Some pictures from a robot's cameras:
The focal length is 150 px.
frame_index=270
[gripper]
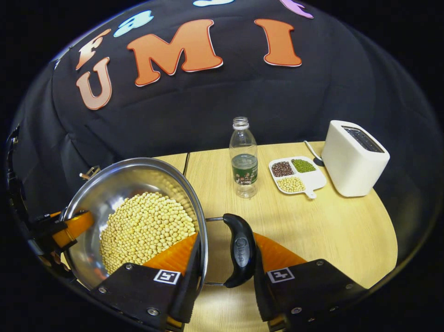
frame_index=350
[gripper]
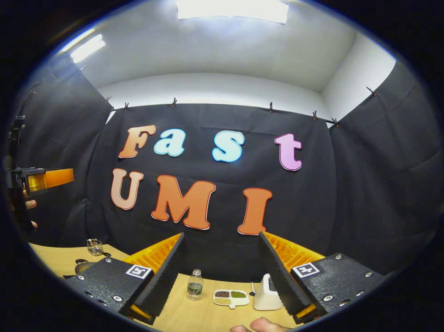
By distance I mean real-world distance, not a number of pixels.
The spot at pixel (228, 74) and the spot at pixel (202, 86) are 67 centimetres apart.
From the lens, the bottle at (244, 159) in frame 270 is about 30 centimetres away.
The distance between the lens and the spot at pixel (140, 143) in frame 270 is 63 centimetres.
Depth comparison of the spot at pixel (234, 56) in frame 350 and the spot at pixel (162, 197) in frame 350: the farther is the spot at pixel (234, 56) in frame 350.
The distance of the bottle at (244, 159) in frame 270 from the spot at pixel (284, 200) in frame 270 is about 17 centimetres.
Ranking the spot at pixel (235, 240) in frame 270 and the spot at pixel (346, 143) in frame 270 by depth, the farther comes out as the spot at pixel (346, 143) in frame 270.
